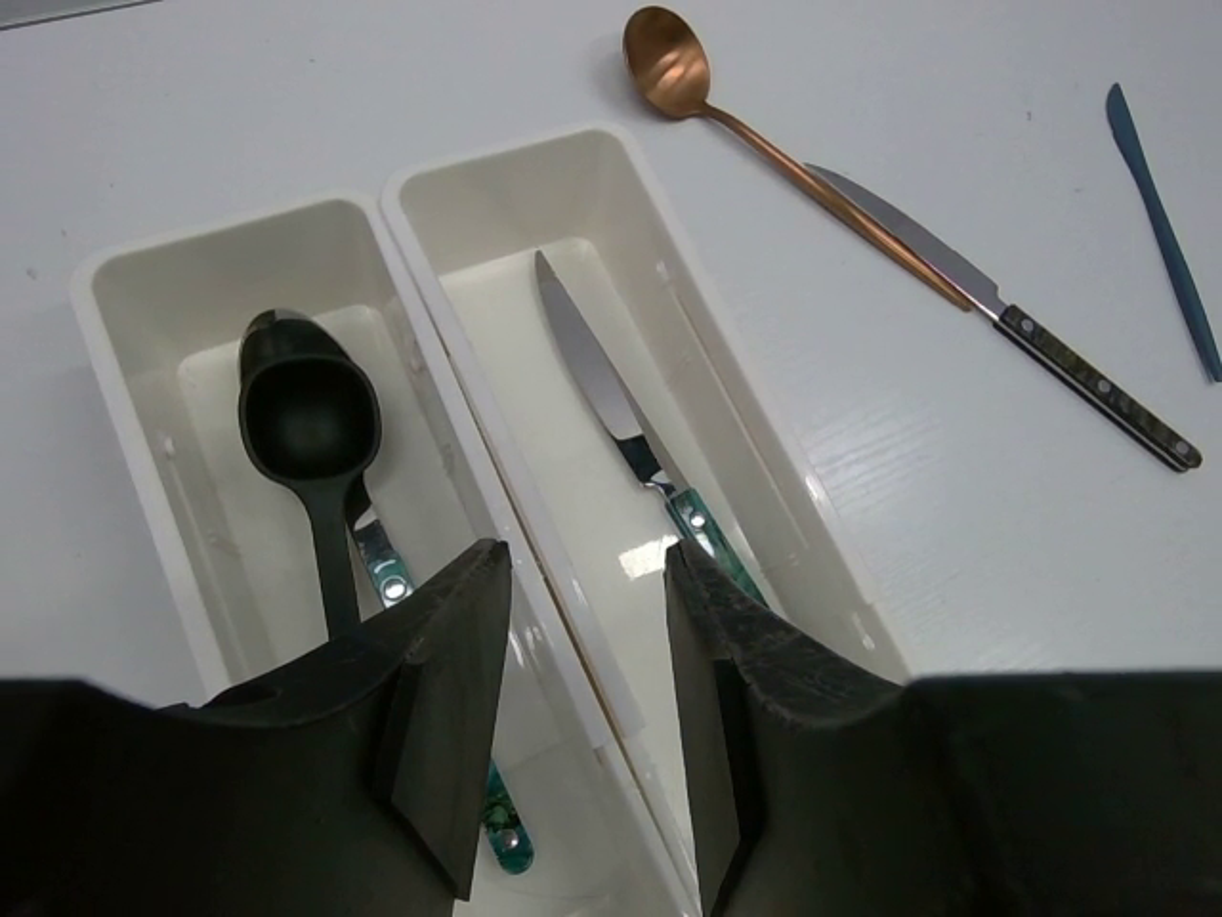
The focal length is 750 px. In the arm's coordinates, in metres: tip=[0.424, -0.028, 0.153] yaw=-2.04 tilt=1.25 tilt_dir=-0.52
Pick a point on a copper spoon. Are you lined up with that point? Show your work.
Copper spoon: pixel (669, 62)
Going straight down, the gripper lands at: (558, 614)
Gap right in the image: about 0.047 m
Gap up in the image: about 0.259 m
Image right, in the arm's axes = (cos(yaw), sin(yaw)) = (cos(-2.04), sin(-2.04)) = (-0.452, -0.892)
Image up, in the arm's axes = (-sin(yaw), cos(yaw)) = (0.892, -0.452)
Move = gap right * image right + gap up * image up = 0.047 * (-0.452, -0.892) + 0.259 * (0.892, -0.452) = (0.210, -0.159) m
Goal = tip + move = (0.424, -0.028) + (0.210, -0.159) = (0.634, -0.187) m
Distance to move = sqrt(0.210^2 + (-0.159)^2) = 0.263 m
Lined up (within 0.02 m)? 0.263 >= 0.02, so no
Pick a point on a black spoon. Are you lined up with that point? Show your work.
Black spoon: pixel (308, 402)
Going straight down, the gripper lands at: (558, 614)
Gap right in the image: about -0.086 m
Gap up in the image: about 0.075 m
Image right, in the arm's axes = (cos(yaw), sin(yaw)) = (cos(-2.04), sin(-2.04)) = (-0.452, -0.892)
Image up, in the arm's axes = (-sin(yaw), cos(yaw)) = (0.892, -0.452)
Move = gap right * image right + gap up * image up = -0.086 * (-0.452, -0.892) + 0.075 * (0.892, -0.452) = (0.106, 0.043) m
Goal = tip + move = (0.424, -0.028) + (0.106, 0.043) = (0.530, 0.015) m
Distance to move = sqrt(0.106^2 + 0.043^2) = 0.114 m
Lined up (within 0.02 m)? 0.114 >= 0.02, so no
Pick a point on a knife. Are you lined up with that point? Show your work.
Knife: pixel (1024, 333)
Going straight down, the gripper lands at: (558, 614)
Gap right in the image: about 0.221 m
Gap up in the image: about 0.145 m
Image right, in the arm's axes = (cos(yaw), sin(yaw)) = (cos(-2.04), sin(-2.04)) = (-0.452, -0.892)
Image up, in the arm's axes = (-sin(yaw), cos(yaw)) = (0.892, -0.452)
Move = gap right * image right + gap up * image up = 0.221 * (-0.452, -0.892) + 0.145 * (0.892, -0.452) = (0.029, -0.263) m
Goal = tip + move = (0.424, -0.028) + (0.029, -0.263) = (0.453, -0.291) m
Distance to move = sqrt(0.029^2 + (-0.263)^2) = 0.265 m
Lined up (within 0.02 m)? 0.265 >= 0.02, so no
